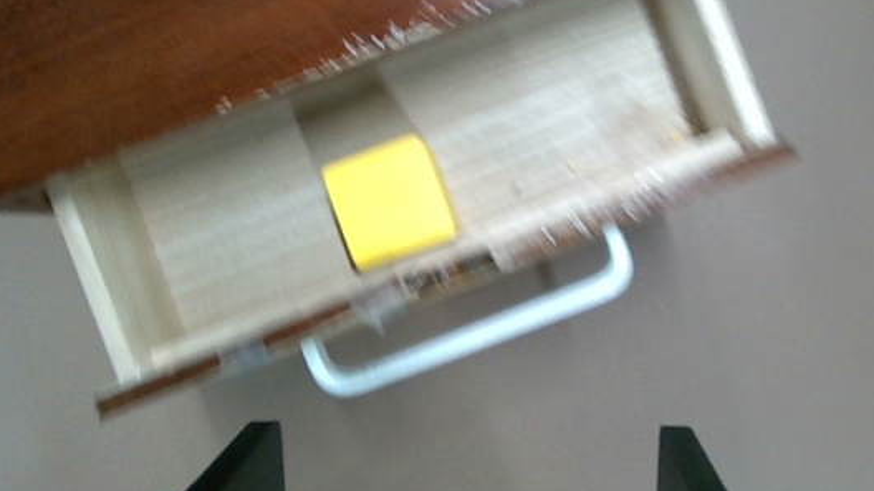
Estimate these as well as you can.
If the image is covered over from the top downward, is the yellow block at (388, 190) hidden before the white handle?
yes
To approach the yellow block at (388, 190) from its side facing toward the gripper, should you come in from the left or right, in the camera's view?
right
Sweeping upward from the bottom border of the picture, would the white handle be reached before the yellow block at (388, 190)?
yes
A curtain drawn sideways across the camera's view hides the white handle sooner than the yellow block at (388, 190). Was it drawn from the left or right?
right
